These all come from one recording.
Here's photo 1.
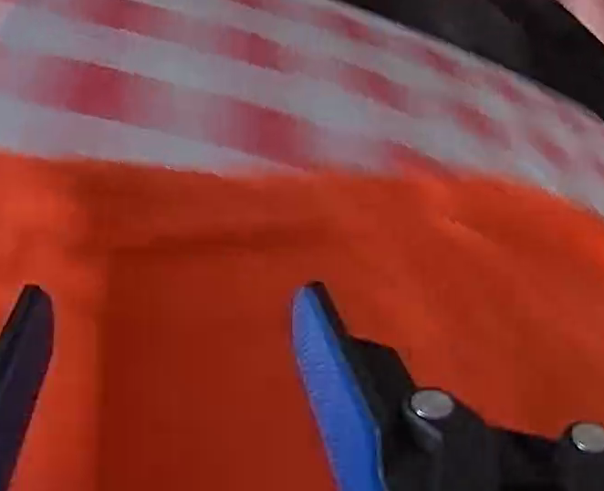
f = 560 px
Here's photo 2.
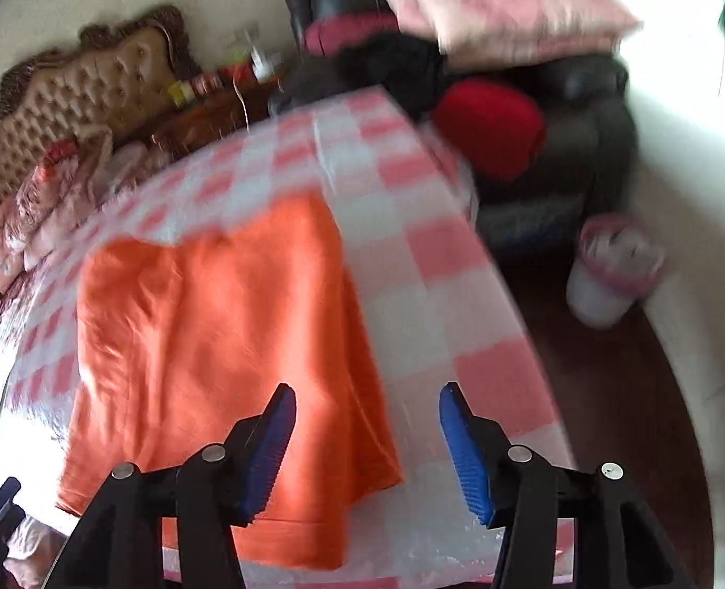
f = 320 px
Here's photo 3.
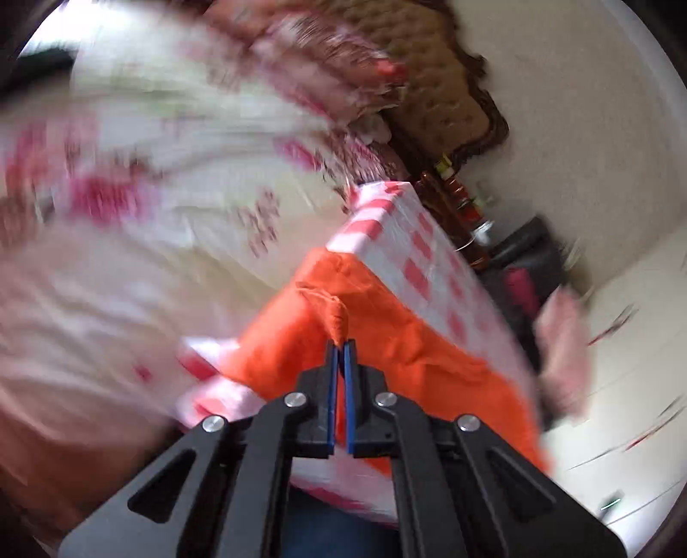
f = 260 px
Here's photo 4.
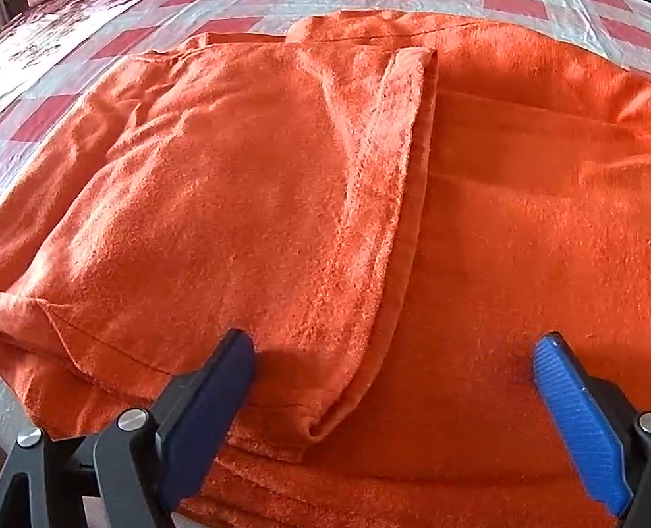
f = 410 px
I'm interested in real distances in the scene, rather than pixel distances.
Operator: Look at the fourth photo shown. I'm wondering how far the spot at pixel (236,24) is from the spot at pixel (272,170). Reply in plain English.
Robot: Approximately 20.4 cm.
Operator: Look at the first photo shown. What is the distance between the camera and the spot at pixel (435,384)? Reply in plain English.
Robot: About 26.0 cm.
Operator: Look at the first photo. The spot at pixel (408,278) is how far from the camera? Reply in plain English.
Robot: Approximately 29.7 cm.
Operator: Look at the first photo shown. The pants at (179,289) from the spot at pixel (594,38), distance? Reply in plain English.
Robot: They're about 96.8 cm apart.
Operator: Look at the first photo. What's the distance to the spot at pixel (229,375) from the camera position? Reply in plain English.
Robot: It's roughly 22.1 cm from the lens.
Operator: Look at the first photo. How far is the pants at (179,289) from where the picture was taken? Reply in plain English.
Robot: Close to 23.7 cm.
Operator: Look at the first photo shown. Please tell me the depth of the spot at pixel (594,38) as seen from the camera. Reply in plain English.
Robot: 89.2 cm.
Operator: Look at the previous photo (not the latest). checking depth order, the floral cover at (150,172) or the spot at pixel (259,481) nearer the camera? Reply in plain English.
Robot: The spot at pixel (259,481) is the nearer one.
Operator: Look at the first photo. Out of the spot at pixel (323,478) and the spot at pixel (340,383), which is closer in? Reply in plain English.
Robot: It's the spot at pixel (340,383).
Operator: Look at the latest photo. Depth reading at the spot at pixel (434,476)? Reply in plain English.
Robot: 9.1 cm or so.
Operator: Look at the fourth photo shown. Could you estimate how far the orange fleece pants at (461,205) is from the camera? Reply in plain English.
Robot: About 13.5 cm from the camera.
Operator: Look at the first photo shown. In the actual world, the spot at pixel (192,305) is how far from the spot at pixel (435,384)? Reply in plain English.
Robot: Best guess: 12.1 cm.
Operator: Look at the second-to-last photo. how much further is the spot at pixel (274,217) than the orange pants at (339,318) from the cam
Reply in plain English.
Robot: Just about 28.5 cm.
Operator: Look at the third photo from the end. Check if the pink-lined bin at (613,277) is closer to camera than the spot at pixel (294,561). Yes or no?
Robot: no
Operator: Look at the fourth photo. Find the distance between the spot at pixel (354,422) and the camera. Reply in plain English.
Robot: Approximately 10.2 cm.
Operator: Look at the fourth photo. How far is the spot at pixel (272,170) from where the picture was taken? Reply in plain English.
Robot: Estimated at 15.4 cm.
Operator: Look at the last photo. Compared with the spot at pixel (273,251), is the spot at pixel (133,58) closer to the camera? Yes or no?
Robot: no
